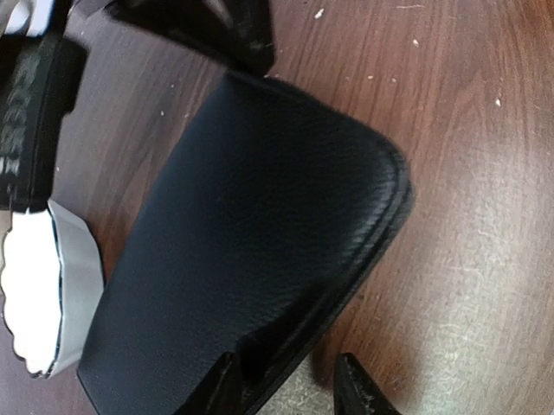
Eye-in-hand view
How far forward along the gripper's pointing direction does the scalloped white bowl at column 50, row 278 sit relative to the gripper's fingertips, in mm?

45 mm

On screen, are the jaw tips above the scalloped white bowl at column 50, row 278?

no

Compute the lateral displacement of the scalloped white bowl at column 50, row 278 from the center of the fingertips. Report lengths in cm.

14.7 cm left

